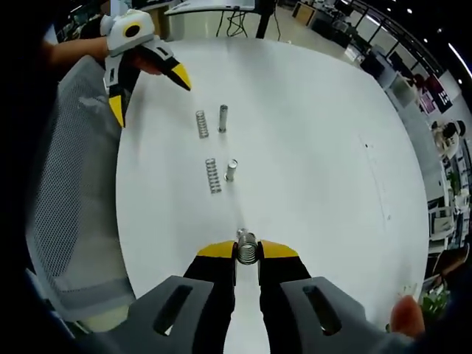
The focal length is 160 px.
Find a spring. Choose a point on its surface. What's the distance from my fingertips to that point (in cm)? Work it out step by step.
Where the fingertips would meet: pixel (246, 247), depth ≈ 12.5 cm
Spring: pixel (246, 239), depth ≈ 12.2 cm
Ahead = object depth - fingertip depth = 12.2 - 12.5 = -0.3 cm
Right of the fingertips ≈ 0.0 cm
Down from the fingertips ≈ -0.9 cm
Total distance = sqrt(ahead^2 + right^2 + down^2) = sqrt((-0.3)^2 + 0.0^2 + (-0.9)^2) = 0.9 cm
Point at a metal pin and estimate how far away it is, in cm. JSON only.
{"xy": [223, 108], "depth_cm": 21.0}
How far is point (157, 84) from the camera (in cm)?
28.3
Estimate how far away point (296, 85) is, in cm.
34.7
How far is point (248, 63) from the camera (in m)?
0.349
